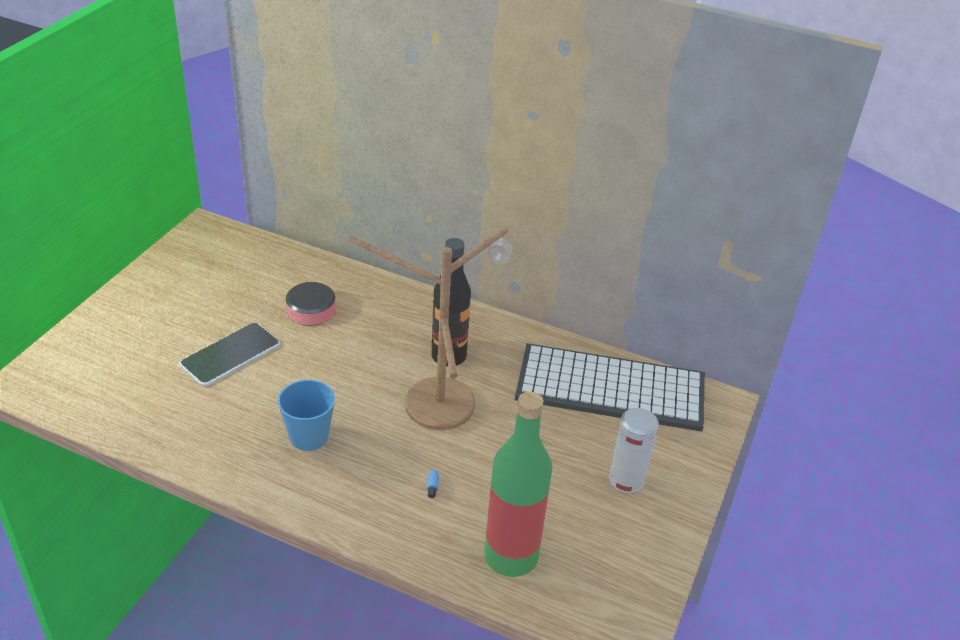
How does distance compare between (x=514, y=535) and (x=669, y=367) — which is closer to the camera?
(x=514, y=535)

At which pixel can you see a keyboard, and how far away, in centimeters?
[613,385], 169.6 centimeters

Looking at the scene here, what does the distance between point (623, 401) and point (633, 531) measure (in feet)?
0.81

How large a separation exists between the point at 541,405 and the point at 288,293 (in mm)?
696

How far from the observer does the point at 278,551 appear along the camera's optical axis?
2.42m

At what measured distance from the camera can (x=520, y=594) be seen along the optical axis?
1402mm

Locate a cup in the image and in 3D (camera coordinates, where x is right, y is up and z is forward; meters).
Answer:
(307, 406), at (-0.264, -0.132, 1.597)

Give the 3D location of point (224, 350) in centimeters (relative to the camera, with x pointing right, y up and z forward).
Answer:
(-42.0, -5.0, 171.9)

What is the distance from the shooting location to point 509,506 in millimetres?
1330

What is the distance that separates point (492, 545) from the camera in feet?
4.60

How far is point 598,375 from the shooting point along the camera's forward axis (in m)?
1.71

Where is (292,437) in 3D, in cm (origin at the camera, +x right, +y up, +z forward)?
(-28.0, -17.5, 155.9)

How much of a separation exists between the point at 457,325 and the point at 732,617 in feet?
3.69

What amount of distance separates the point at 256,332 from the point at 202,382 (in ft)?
0.46

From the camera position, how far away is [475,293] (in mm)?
2103

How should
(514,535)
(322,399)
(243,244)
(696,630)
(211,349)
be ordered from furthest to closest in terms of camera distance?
(696,630), (243,244), (211,349), (322,399), (514,535)

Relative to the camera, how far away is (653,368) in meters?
1.73

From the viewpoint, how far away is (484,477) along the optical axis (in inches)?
61.19
